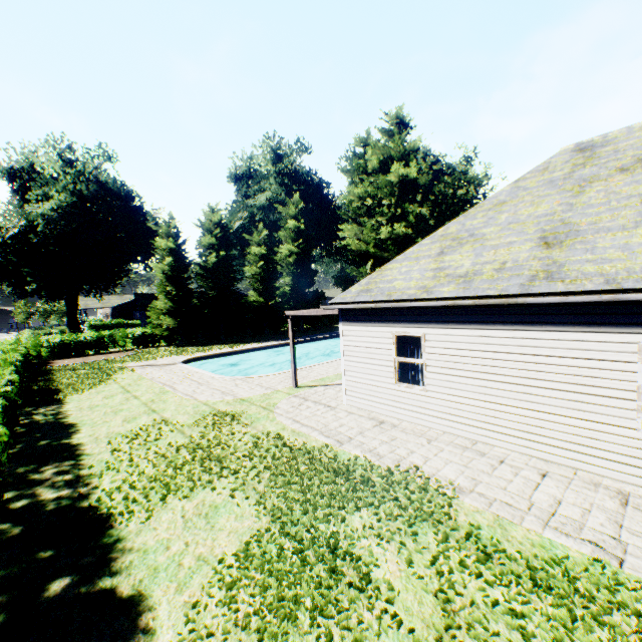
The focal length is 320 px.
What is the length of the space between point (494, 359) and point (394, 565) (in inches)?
187

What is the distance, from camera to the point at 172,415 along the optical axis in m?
10.7

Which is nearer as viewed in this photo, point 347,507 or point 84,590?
point 84,590

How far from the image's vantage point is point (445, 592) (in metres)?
3.79

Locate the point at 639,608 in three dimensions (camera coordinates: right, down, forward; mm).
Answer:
(3482, 3142, 3510)

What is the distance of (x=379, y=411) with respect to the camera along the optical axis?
976 centimetres

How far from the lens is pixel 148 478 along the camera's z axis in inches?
264

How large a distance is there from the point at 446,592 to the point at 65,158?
150 feet

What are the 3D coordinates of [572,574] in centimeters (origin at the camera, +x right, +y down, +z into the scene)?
(311, 313, 397)

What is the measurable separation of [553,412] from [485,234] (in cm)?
479

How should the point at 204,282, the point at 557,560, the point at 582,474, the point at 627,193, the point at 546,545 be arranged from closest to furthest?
the point at 557,560
the point at 546,545
the point at 582,474
the point at 627,193
the point at 204,282

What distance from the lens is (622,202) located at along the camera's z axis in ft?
22.5

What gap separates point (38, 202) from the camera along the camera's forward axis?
38.2 meters

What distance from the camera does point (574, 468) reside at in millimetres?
6254

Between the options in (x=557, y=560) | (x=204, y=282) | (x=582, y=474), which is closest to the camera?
(x=557, y=560)

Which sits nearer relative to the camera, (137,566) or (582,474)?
(137,566)

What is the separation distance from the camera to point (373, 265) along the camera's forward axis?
39938 millimetres

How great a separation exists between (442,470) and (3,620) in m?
6.75

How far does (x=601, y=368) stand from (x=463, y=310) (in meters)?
2.70

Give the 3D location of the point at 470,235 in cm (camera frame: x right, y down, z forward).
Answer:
(424, -243, 908)

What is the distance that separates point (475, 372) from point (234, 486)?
5838 millimetres

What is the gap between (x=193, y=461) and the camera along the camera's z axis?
741 centimetres

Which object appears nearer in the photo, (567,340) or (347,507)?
(347,507)
